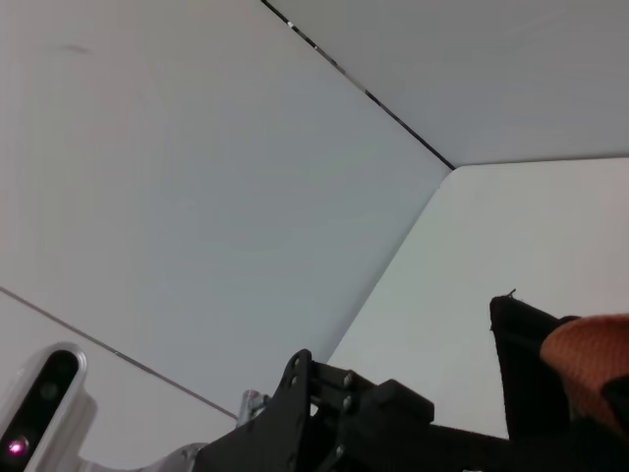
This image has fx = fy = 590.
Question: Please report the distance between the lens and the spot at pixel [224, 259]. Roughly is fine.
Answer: Somewhere near 70 centimetres.

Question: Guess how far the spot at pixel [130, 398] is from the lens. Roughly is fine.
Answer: 67 centimetres from the camera.

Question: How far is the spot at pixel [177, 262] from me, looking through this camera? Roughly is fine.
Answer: I'd estimate 68 centimetres.

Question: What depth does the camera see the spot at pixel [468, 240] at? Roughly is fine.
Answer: Close to 65 centimetres.

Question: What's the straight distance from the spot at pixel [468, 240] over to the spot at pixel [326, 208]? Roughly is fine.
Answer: ~18 centimetres

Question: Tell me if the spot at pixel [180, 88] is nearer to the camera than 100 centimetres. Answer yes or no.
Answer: yes

